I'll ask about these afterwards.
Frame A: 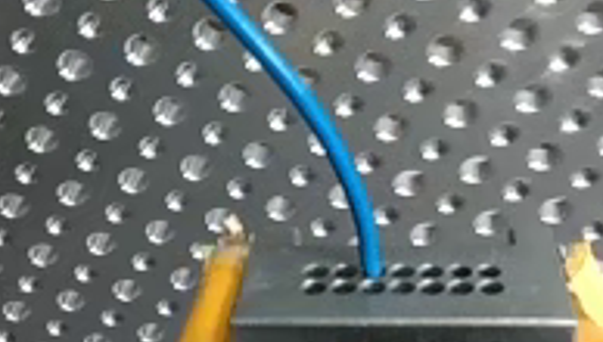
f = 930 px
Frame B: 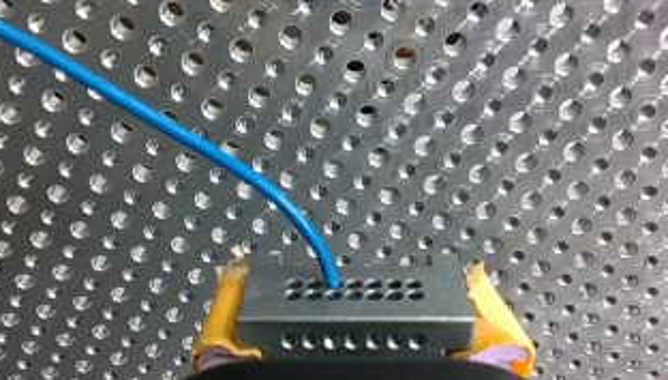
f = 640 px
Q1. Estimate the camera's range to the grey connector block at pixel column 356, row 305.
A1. I'd say 113 millimetres.

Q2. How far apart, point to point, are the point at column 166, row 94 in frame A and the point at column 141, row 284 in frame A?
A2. The distance is about 75 millimetres.

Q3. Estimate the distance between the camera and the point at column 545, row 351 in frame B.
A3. I'd say 337 millimetres.

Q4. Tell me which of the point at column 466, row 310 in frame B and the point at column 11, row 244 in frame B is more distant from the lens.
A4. I think the point at column 11, row 244 in frame B.

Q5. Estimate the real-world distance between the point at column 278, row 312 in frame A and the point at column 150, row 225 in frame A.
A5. Roughly 190 millimetres.

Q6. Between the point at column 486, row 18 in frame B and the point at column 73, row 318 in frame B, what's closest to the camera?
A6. It's the point at column 486, row 18 in frame B.

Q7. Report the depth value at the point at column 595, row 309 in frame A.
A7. About 116 millimetres from the camera.

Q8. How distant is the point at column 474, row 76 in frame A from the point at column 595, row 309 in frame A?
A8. I'd say 142 millimetres.

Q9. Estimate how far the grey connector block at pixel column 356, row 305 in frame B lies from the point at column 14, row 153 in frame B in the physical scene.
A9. It comes to 218 millimetres.

